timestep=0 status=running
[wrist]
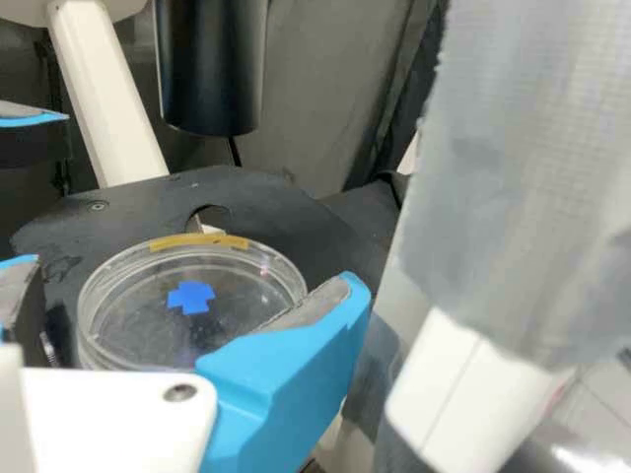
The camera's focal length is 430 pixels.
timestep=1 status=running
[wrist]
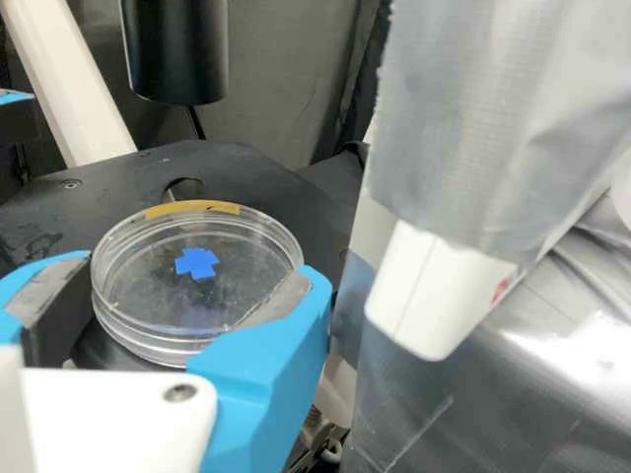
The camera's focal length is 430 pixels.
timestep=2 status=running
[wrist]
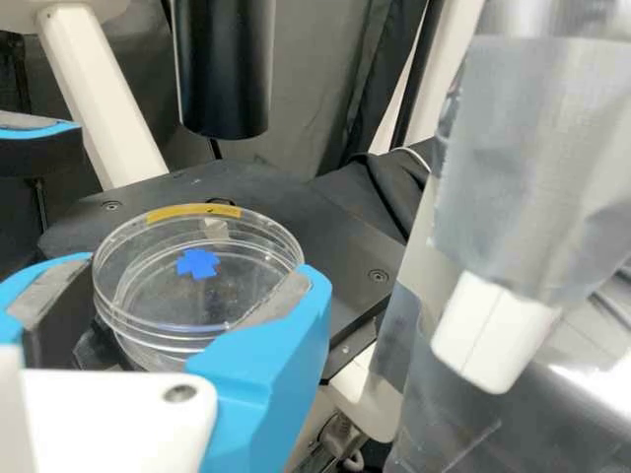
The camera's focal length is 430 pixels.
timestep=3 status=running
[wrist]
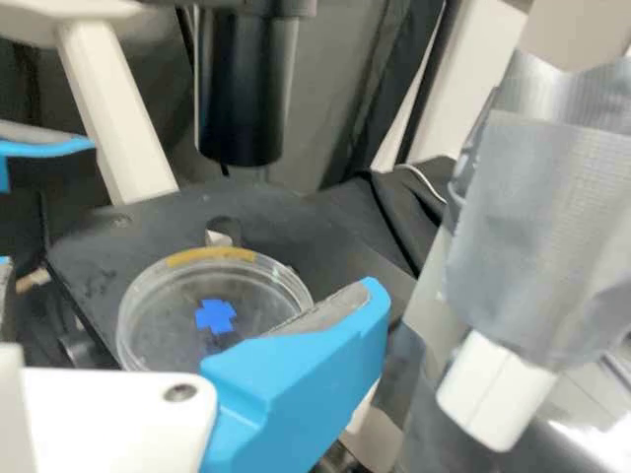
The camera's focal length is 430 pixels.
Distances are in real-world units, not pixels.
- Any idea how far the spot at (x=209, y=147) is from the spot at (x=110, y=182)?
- roughly 16.4 cm
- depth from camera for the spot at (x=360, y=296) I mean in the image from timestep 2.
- I'd estimate 25.5 cm.
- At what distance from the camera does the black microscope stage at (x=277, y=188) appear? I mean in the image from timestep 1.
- 30.5 cm.
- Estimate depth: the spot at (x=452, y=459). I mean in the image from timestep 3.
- Its depth is about 14.4 cm.
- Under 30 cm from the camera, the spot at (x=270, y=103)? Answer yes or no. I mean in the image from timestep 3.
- Yes
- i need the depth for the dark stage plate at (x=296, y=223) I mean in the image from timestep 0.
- Depth: 29.1 cm.
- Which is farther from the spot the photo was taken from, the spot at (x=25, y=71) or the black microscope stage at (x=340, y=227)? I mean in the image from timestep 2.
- The spot at (x=25, y=71) is the more distant one.
